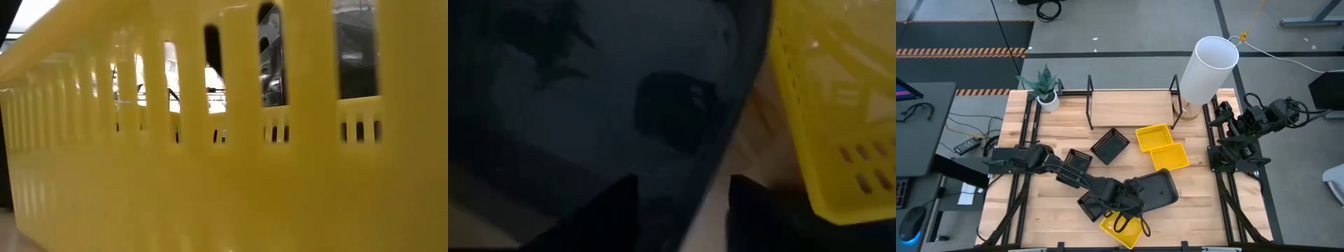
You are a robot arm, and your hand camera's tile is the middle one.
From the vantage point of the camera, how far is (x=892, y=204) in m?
0.117

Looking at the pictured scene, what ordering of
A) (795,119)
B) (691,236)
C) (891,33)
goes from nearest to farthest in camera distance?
(795,119), (891,33), (691,236)

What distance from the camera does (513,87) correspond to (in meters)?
0.200

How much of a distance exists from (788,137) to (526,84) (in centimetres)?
16.9

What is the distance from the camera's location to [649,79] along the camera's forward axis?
0.179 metres

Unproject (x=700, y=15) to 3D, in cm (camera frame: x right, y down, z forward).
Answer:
(1.5, -5.7, 16.5)

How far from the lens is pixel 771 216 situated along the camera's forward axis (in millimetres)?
76

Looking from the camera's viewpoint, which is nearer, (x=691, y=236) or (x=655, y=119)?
(x=655, y=119)

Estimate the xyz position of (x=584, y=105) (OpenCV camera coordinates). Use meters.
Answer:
(-0.054, -0.012, 0.191)

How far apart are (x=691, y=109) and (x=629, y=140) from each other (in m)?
0.041

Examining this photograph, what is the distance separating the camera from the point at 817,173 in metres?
0.128

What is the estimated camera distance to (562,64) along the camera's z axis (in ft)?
0.628

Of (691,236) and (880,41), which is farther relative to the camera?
(691,236)

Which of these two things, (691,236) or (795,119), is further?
(691,236)

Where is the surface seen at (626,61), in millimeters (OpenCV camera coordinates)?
(-26, -37, 181)

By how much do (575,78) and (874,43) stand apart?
6.68 inches

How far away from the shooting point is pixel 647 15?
173 millimetres

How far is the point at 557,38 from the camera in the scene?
0.189 metres

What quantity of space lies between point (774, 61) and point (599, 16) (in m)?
0.103

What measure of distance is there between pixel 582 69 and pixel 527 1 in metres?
0.052

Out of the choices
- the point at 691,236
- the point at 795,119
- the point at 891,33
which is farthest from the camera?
the point at 691,236

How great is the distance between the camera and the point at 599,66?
0.185m

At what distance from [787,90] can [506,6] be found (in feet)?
0.558
